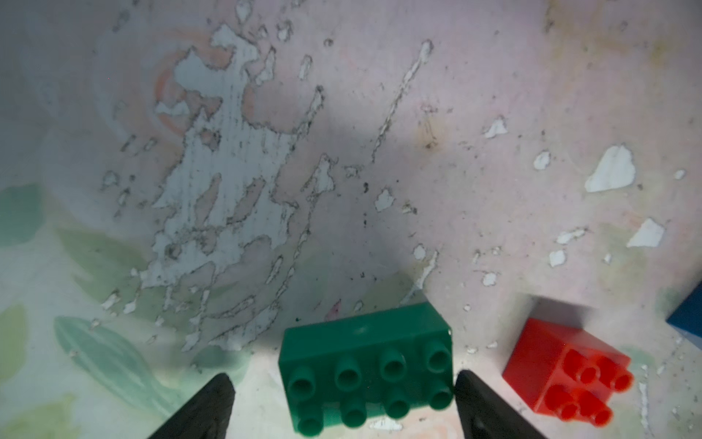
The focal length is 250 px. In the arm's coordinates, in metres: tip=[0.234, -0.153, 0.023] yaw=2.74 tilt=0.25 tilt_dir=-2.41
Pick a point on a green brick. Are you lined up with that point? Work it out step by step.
Green brick: at (366, 360)
Spot straight below the gripper: (343, 374)
Offset right in the image ~ 0.008 m
Offset up in the image ~ 0.011 m
Image right, in the arm's axes = (cos(yaw), sin(yaw)) = (cos(2.74), sin(2.74)) = (-0.920, 0.391)
Image up, in the arm's axes = (-sin(yaw), cos(yaw)) = (-0.391, -0.920)
Move = offset right * image right + offset up * image up = 0.008 * (-0.920, 0.391) + 0.011 * (-0.391, -0.920) = (-0.012, -0.007) m
New position = tip + move = (0.234, -0.153) + (-0.012, -0.007) = (0.222, -0.160) m
Length of the move = sqrt((-0.012)**2 + (-0.007)**2) = 0.014 m
Lined up (within 0.02 m)? 0.014 < 0.02, so yes
